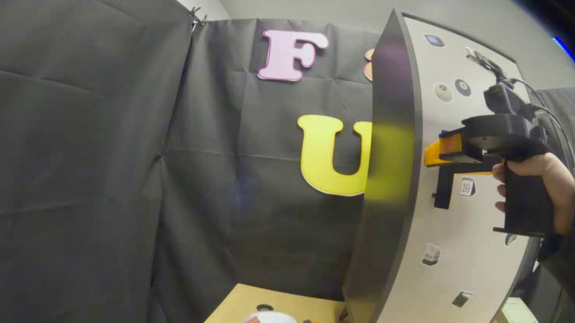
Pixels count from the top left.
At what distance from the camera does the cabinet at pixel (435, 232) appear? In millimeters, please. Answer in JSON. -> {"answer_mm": 397}
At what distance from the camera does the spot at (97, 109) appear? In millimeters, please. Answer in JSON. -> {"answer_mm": 619}
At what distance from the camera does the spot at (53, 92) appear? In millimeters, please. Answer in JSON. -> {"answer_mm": 453}
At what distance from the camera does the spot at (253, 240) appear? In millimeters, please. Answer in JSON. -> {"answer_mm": 923}
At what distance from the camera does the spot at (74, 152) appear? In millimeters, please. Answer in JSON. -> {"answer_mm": 540}
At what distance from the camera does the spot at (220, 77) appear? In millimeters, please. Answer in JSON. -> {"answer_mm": 1031}
